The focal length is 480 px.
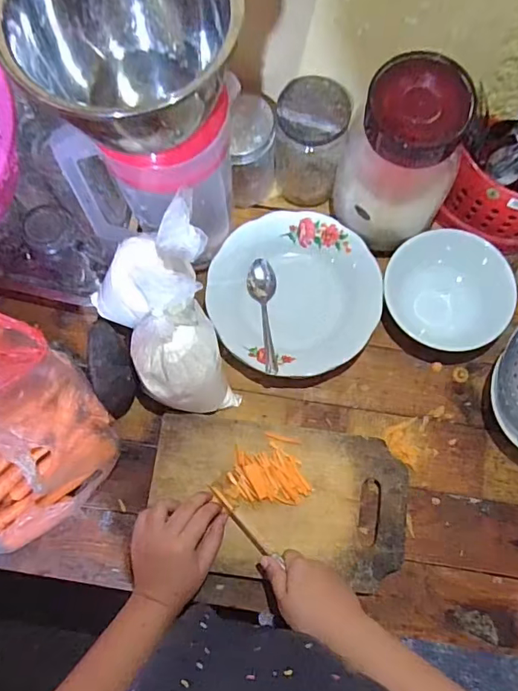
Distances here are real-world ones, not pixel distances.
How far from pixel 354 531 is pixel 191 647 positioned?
0.779 ft

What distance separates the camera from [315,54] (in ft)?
1.897

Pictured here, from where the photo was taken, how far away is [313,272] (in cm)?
61.6

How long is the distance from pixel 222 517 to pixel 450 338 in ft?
1.211

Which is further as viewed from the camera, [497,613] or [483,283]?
[483,283]

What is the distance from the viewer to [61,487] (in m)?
0.546

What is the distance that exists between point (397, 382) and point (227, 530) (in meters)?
0.280

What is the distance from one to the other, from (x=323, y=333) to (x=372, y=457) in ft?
0.544

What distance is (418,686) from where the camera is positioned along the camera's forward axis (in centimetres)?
35.8

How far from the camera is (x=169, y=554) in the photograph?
0.469 metres

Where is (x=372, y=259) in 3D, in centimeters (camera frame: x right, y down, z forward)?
(13.9, -10.0, 59.9)

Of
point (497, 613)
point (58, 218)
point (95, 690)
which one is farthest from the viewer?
point (58, 218)

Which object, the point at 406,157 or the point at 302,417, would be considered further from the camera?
the point at 302,417

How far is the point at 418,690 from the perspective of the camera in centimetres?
35.5

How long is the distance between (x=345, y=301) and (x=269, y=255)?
0.374 feet

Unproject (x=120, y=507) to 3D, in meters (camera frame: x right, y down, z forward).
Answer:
(-0.165, 0.195, 0.561)

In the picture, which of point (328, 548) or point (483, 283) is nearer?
point (328, 548)

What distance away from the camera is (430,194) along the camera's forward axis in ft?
1.898

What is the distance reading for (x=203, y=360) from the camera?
0.520 metres

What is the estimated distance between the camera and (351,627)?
412 millimetres

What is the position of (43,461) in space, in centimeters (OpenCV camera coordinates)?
(-24.4, 13.5, 54.6)

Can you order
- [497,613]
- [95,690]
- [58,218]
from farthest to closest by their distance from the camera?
[58,218], [497,613], [95,690]

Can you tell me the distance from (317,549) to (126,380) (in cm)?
29.2
